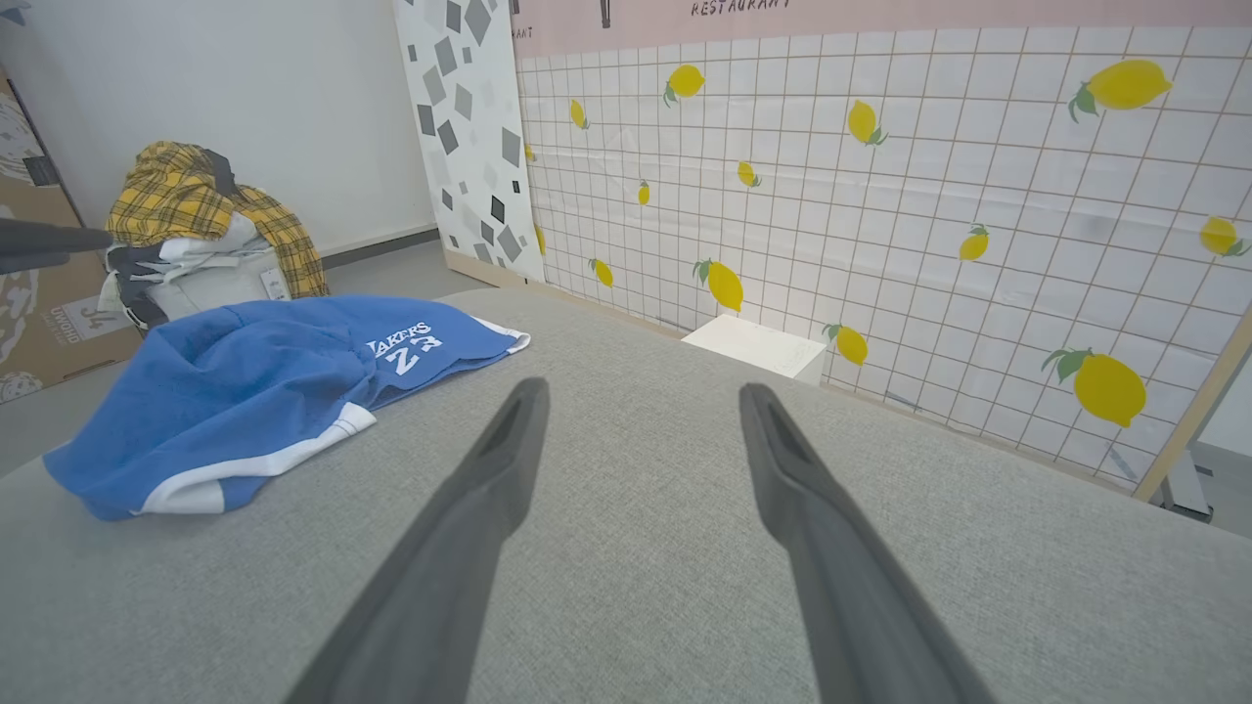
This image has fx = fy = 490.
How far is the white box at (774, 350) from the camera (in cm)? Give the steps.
Actual size: about 22.5 cm
Edges: (700, 328), (820, 365)
Apparent size = sqrt((820 - 700)^2 + (365 - 328)^2) = 126 px
Distance = focal length * actual size / apparent size = 490 * 22.5 / 126 = 87.5 cm
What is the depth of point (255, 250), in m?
1.203
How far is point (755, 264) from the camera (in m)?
0.886
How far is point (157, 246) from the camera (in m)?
1.038
